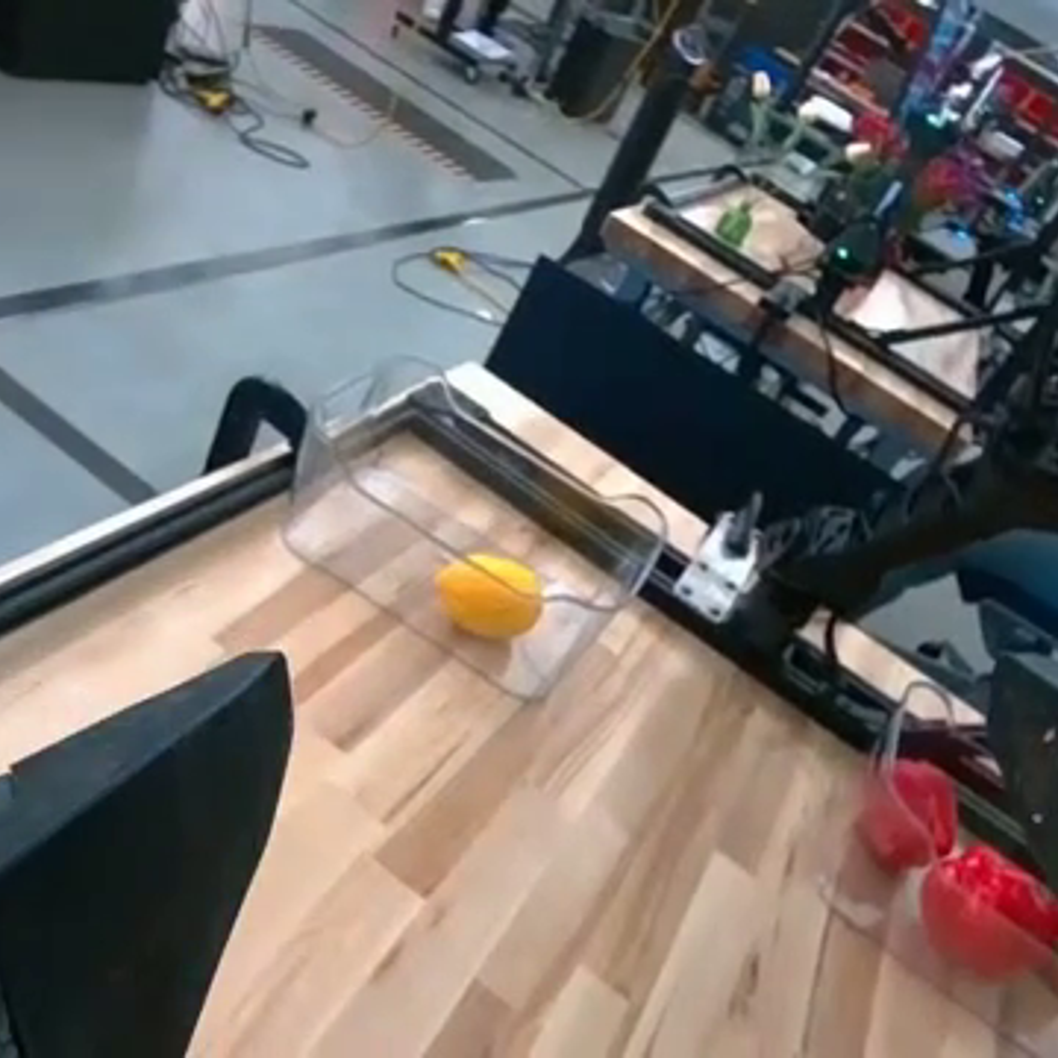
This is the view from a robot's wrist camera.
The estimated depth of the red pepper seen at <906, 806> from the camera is 69 cm.
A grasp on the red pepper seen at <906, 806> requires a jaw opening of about 7 cm.
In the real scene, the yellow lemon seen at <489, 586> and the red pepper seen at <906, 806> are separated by 34 cm, point to point.
